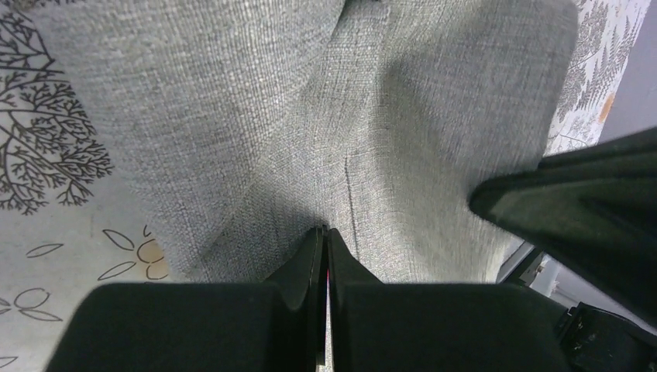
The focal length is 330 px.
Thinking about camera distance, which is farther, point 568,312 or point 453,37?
point 568,312

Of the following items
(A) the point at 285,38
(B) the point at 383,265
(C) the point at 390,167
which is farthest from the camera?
(B) the point at 383,265

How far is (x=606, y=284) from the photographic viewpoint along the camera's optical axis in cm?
11.7

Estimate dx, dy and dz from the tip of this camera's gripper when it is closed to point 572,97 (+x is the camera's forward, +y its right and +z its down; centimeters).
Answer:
(18.1, 24.5, -11.1)

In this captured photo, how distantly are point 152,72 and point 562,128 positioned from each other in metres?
0.394

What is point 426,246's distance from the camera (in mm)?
163

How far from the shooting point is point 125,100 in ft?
0.241

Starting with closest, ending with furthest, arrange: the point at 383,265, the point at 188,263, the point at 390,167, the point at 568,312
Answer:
the point at 188,263, the point at 390,167, the point at 383,265, the point at 568,312

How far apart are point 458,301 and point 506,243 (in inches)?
4.69

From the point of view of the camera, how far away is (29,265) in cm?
8.8

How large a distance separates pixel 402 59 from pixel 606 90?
42.5 cm

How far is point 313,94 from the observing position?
0.117 m

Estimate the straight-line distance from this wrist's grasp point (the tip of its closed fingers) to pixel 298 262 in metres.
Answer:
0.050

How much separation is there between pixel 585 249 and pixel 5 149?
0.176m

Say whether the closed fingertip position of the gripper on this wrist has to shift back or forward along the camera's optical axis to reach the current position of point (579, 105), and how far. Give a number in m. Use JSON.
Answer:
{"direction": "forward", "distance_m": 0.209}

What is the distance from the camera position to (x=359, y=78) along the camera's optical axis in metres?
0.123

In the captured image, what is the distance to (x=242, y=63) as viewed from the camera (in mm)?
79

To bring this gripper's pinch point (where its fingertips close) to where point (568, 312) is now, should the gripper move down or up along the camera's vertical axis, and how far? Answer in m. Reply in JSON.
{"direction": "down", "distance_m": 0.125}

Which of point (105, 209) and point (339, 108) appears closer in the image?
point (105, 209)

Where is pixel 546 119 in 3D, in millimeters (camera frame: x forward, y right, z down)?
(111, 73, -23)

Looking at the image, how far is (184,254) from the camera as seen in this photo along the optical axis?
102 mm

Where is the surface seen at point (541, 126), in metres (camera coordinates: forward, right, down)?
(0.112, 0.072, -0.021)

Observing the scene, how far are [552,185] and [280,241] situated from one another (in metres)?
0.098

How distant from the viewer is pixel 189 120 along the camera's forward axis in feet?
0.263

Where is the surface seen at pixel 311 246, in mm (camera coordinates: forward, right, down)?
(115, -7, 19)

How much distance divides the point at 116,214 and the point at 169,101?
43 millimetres

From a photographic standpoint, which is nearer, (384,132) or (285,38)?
(285,38)
